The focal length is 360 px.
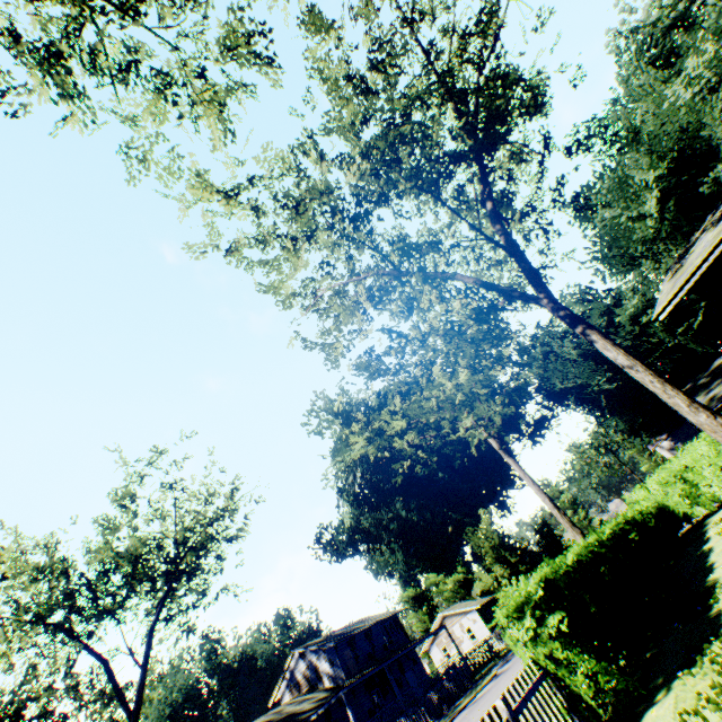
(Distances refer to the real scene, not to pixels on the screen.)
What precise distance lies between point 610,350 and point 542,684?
10.1 metres

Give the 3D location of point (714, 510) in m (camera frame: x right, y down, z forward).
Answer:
(19.44, 8.22, 19.84)

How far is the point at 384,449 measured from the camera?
1558 inches

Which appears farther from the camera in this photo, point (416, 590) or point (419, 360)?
point (416, 590)

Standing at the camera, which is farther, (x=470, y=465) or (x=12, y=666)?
(x=470, y=465)

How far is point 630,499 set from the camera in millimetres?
21422

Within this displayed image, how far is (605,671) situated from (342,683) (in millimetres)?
36120

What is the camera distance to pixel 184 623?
3569 cm

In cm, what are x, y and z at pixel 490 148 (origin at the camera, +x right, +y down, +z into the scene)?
(585, -964, 1636)

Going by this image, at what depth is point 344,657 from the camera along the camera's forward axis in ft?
111

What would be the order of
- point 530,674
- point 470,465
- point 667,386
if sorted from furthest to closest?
point 470,465 → point 667,386 → point 530,674

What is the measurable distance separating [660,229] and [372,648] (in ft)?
143

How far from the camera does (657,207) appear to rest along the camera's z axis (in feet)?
78.6

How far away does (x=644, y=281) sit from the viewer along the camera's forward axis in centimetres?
3014

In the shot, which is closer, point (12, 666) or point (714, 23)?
point (714, 23)

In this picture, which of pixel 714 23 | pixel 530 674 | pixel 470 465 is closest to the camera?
pixel 530 674

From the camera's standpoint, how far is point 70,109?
29.9 feet

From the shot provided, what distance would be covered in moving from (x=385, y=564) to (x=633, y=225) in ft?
145

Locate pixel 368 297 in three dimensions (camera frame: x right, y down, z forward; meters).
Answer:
(0.39, -3.35, 18.98)

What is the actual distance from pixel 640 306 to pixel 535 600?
47870 mm

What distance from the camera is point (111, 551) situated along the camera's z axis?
28.5m

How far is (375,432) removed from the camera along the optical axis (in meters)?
36.3

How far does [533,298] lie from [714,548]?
10361 millimetres
